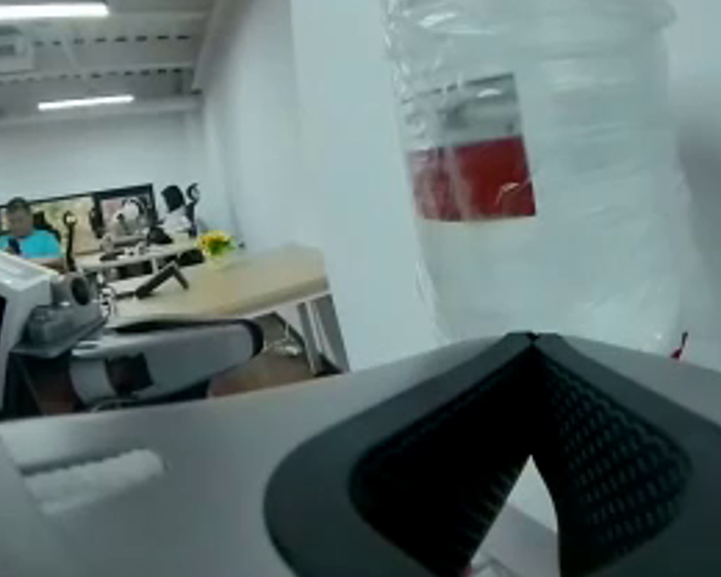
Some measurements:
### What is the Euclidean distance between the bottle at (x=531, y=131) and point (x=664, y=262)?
14.5 centimeters

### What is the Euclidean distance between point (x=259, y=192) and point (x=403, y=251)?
235.9 centimeters

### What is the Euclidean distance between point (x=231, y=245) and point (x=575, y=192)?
196.4 centimeters

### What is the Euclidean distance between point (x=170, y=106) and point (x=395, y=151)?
559.9 centimeters

